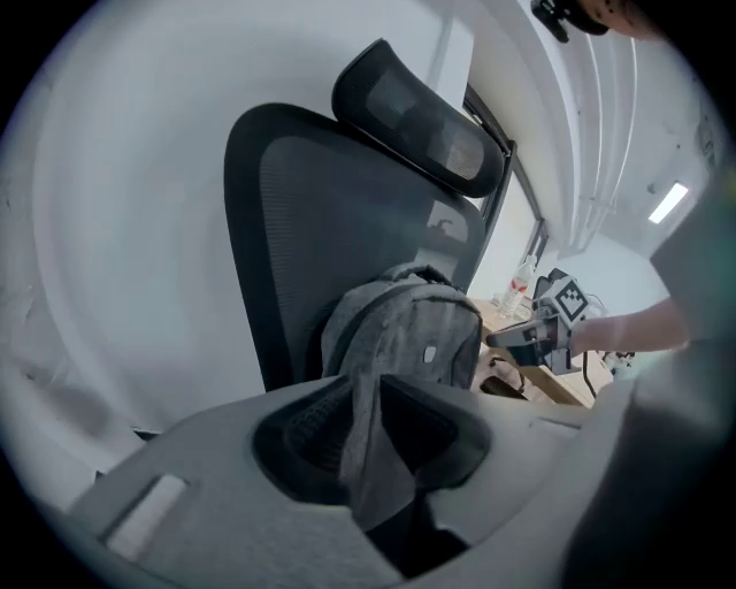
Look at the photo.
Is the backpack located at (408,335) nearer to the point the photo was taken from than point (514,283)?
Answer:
Yes
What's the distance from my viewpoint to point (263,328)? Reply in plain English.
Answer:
That's 190mm.
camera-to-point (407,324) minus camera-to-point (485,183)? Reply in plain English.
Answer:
Around -106mm, I think.
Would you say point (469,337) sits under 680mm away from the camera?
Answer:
Yes
